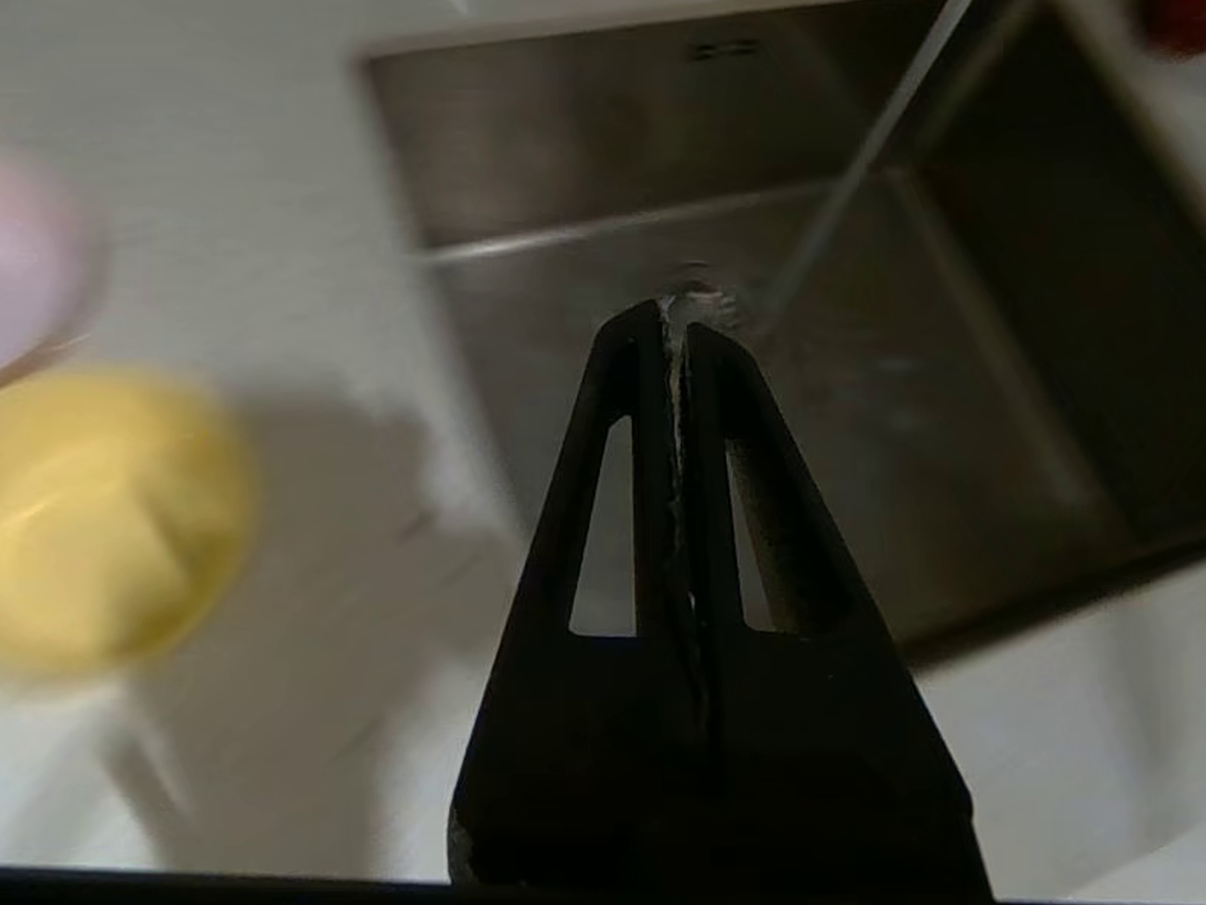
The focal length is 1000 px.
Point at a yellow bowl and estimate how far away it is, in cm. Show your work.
Location: (81, 497)
Edge pixels: (81, 369), (81, 674)
Span in the image = 674 - 369 = 305 px
Actual span ~ 12.8 cm
Distance from the camera = focal length * actual span / span in the image = 1000 * 12.8 / 305 = 42.0 cm
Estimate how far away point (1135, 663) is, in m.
0.465
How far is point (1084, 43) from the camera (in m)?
0.707
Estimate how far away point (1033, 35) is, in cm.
73.0
